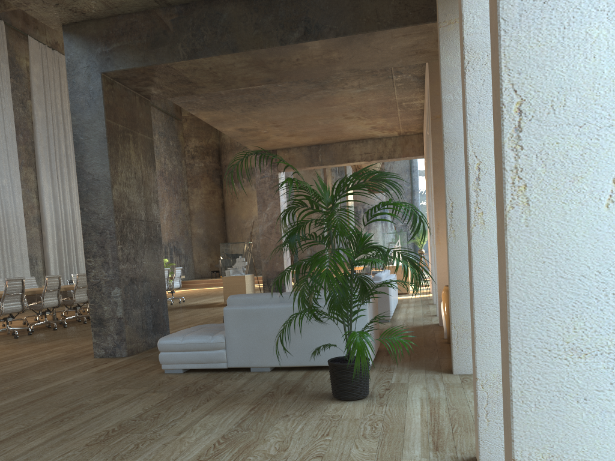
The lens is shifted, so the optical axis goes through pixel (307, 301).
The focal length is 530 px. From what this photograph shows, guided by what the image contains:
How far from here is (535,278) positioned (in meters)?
1.41

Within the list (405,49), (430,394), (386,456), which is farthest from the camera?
(405,49)

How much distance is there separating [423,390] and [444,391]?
0.15 meters

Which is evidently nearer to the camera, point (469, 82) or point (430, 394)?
point (469, 82)

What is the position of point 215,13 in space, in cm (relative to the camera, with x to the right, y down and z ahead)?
(-99, -309, 564)

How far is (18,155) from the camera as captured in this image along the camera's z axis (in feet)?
53.8

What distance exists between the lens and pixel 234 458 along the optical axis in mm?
2755

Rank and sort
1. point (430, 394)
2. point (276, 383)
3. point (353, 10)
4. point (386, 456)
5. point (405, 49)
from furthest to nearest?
point (405, 49) → point (353, 10) → point (276, 383) → point (430, 394) → point (386, 456)

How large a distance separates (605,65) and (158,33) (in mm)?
5577

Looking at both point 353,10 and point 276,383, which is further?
point 353,10

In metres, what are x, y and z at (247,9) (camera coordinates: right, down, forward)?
(-0.64, -3.09, 5.57)

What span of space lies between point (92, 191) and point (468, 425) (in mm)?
5029

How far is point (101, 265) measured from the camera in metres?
6.19

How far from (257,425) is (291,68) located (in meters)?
4.56

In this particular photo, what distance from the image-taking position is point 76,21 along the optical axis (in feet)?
19.5

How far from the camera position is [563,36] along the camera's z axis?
1.34 metres

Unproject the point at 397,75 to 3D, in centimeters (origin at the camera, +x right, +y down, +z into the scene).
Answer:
(143, -362, 843)

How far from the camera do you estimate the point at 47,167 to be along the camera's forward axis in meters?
17.4

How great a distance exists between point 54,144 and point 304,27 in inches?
598

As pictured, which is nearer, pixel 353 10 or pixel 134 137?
pixel 353 10

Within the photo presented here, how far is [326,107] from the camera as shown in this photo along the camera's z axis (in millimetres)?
9947

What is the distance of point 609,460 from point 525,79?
103 cm

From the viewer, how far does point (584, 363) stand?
1.40m
